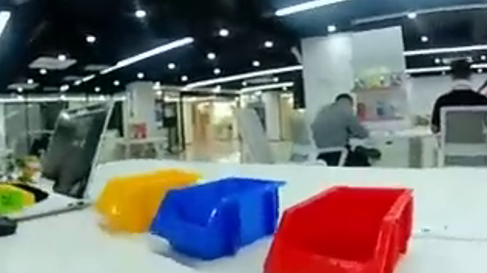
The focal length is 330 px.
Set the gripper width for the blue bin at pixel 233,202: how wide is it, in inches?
7 inches
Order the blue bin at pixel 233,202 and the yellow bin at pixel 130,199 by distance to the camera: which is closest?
the blue bin
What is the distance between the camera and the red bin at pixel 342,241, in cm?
38 centimeters
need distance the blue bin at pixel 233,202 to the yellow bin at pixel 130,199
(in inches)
8 inches
